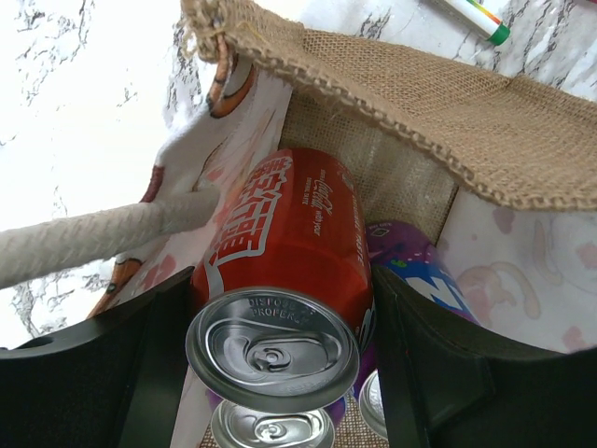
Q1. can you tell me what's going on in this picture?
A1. a gripper is holding a red soda can over an open fabric bag that has more cans inside, on a white marbled surface.

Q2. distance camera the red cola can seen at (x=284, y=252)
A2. 10.7 centimeters

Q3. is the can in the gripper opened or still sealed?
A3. still sealed

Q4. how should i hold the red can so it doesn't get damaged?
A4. grip it gently around its sides, without squeezing hard

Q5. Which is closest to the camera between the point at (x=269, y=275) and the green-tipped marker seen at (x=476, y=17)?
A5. The point at (x=269, y=275)

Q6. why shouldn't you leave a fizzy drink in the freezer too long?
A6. it can freeze, expand and burst

